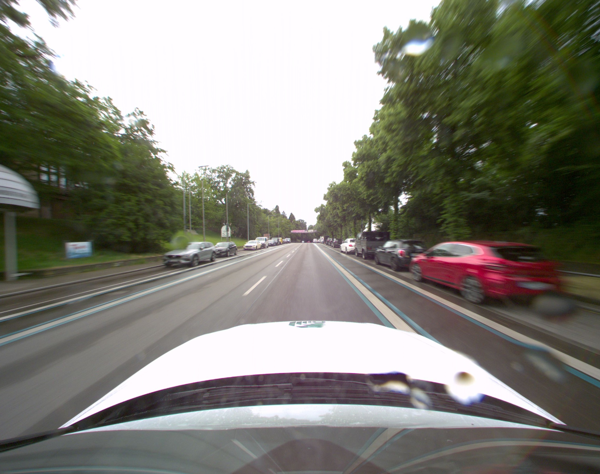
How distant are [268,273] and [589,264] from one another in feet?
40.2

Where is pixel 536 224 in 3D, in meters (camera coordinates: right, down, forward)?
(12.92, -0.60, 12.48)

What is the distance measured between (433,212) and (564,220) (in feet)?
33.1

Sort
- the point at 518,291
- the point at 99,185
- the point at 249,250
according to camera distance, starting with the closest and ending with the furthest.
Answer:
the point at 518,291
the point at 99,185
the point at 249,250

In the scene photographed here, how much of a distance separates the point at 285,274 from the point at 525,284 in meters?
7.09

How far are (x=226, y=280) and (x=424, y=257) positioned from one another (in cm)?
706

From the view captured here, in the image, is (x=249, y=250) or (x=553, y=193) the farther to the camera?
(x=249, y=250)

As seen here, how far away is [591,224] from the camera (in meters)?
9.70

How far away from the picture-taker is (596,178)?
32.7 ft

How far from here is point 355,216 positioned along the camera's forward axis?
33.5 m

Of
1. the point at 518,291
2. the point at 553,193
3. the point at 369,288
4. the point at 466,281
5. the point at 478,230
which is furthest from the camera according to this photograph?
the point at 478,230

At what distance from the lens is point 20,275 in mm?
9386

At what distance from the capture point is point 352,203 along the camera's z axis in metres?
33.3

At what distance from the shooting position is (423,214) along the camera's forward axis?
24.4m

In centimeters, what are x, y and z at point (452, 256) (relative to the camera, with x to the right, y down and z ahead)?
(398, 54, 603)

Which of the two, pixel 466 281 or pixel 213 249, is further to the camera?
pixel 213 249

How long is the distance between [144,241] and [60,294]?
1231 centimetres

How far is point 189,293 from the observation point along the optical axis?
6.55 metres

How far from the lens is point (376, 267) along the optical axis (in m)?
11.1

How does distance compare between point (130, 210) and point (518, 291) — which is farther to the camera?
point (130, 210)

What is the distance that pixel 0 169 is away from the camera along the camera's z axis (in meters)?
7.77

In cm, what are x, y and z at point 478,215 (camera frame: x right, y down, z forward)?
(1433, -163, 1845)

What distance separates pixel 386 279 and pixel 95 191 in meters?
17.7
